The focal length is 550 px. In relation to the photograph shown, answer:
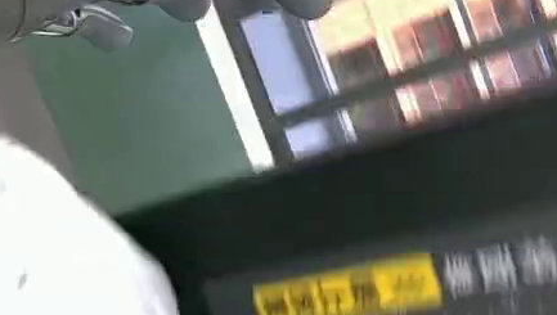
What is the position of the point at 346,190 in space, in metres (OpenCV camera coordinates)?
(0.033, 0.017, 0.289)

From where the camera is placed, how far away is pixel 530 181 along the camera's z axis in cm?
26.4

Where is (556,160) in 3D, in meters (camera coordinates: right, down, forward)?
(0.120, 0.001, 0.259)

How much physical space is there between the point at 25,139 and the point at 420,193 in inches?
9.97

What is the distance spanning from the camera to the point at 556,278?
0.271 meters

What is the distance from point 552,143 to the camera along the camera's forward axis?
0.258m

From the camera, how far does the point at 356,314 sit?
303 mm

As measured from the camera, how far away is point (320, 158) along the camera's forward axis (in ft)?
0.957

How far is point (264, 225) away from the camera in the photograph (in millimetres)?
307

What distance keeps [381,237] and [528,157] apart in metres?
0.076

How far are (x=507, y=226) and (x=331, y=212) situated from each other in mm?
81

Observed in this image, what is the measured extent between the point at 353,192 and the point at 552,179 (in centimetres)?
8.7

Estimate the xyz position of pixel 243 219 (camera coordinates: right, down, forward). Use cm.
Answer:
(-2.0, 3.5, 31.0)

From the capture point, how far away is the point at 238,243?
0.313 m

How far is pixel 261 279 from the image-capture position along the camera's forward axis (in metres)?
0.314

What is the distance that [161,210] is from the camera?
32.6cm
